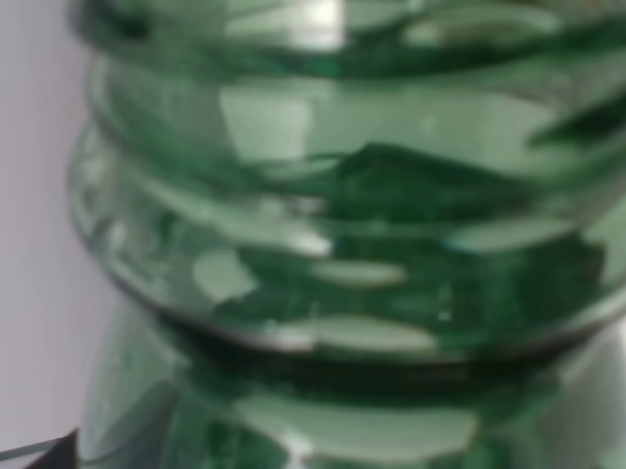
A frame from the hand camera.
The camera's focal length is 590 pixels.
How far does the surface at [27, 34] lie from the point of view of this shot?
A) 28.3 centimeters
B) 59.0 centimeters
A
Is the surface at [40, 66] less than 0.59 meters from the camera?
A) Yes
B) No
A
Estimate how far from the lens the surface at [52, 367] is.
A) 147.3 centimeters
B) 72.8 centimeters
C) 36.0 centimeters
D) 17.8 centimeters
C
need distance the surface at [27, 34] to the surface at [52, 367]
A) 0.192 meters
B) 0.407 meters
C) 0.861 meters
A
